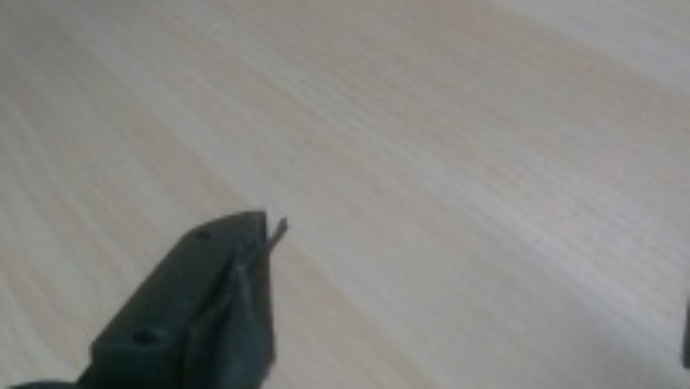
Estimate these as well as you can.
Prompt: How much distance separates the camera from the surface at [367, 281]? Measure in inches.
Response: Maybe 6.6 in.

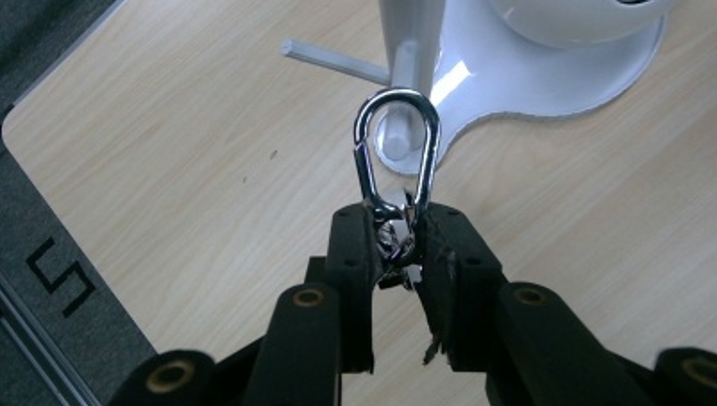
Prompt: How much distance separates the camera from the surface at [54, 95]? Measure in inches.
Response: Maybe 14.6 in.

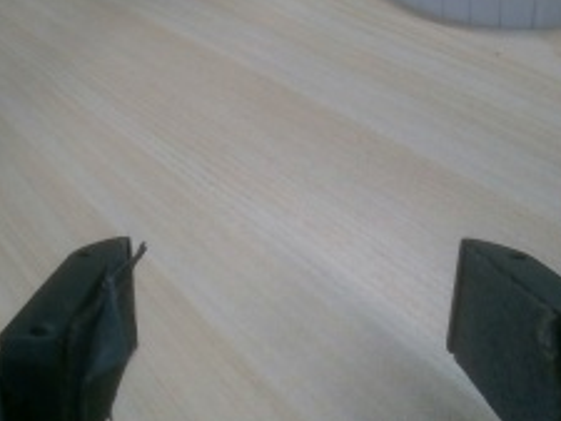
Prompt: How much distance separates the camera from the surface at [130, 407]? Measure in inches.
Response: Maybe 6.0 in.

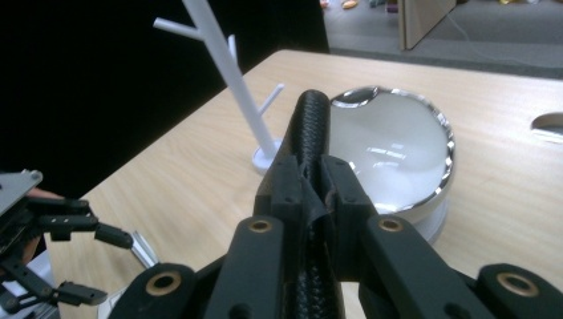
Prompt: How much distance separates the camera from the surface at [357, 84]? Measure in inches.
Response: Maybe 19.4 in.

